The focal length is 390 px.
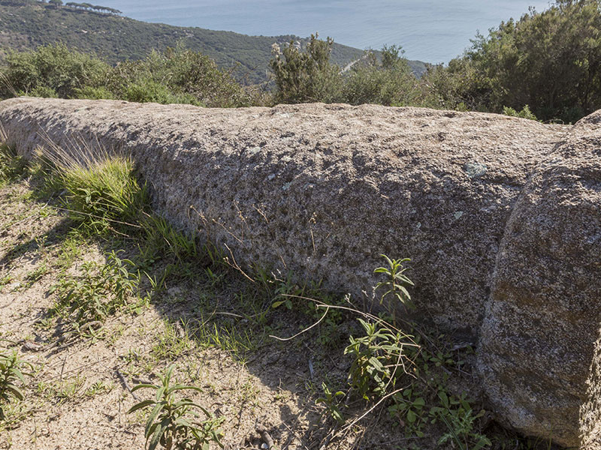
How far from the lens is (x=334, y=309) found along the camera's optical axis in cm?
281

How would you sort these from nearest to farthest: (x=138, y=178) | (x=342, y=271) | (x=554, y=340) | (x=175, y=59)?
(x=554, y=340), (x=342, y=271), (x=138, y=178), (x=175, y=59)

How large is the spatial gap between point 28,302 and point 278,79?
37.2 ft

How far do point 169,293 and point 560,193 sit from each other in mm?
3067

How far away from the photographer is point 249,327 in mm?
3024

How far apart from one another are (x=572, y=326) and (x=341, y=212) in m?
1.57

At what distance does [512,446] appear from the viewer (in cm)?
195

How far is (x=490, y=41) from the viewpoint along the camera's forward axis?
14.1 meters

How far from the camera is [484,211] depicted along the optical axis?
7.43 feet

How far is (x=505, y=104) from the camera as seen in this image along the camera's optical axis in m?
10.5

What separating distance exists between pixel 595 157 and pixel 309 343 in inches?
83.0

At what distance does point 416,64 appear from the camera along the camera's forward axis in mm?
36487

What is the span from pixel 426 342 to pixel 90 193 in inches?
155

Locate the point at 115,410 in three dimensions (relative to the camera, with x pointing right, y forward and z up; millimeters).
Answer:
(-1134, 2531, -1154)

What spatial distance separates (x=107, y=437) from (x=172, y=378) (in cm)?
47

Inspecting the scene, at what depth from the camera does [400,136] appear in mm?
3028

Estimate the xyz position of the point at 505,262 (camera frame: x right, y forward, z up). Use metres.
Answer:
(1.08, 1.93, -0.20)

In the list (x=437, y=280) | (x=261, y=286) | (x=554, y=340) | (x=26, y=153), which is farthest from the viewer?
(x=26, y=153)

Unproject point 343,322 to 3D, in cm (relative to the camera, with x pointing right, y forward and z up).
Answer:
(32, 281, -71)

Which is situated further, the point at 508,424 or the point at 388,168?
the point at 388,168

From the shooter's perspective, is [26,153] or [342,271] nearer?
[342,271]

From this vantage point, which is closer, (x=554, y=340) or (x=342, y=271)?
(x=554, y=340)

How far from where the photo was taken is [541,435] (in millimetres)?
1878
